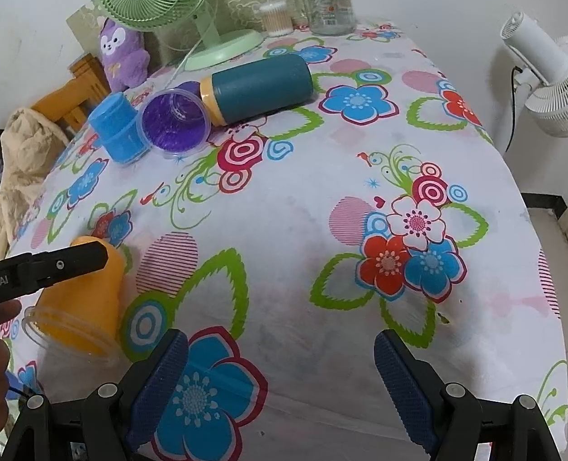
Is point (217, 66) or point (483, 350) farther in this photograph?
point (217, 66)

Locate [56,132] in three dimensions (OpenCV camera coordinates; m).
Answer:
(-0.739, -0.350, 0.648)

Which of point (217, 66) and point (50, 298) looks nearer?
point (50, 298)

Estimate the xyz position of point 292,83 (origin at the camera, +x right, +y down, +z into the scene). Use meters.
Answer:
(0.008, -0.144, 0.246)

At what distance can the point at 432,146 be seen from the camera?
20.4 cm

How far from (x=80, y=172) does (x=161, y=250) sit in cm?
29.3

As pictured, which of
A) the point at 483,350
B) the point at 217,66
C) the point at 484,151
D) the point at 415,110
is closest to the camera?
the point at 483,350

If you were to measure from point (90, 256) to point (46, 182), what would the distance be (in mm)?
445

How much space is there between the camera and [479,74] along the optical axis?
0.50 m

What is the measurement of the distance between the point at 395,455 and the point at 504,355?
0.08 meters

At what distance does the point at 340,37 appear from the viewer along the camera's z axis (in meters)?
0.40

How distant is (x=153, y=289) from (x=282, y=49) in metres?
0.43

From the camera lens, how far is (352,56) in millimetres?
334

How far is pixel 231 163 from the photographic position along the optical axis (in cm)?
24.4

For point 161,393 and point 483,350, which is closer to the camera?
point 161,393

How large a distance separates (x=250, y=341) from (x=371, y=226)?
4.10 inches

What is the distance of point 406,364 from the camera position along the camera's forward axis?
81mm

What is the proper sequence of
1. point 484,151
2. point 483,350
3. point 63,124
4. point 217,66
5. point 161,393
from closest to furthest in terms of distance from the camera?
point 161,393
point 483,350
point 484,151
point 217,66
point 63,124

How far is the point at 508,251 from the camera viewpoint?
0.14 m

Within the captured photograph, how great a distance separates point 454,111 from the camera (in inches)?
8.93

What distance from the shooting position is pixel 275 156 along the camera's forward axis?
0.771 ft

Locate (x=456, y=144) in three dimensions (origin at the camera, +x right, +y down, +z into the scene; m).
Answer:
(0.149, -0.079, 0.201)

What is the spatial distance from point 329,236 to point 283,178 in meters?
0.07
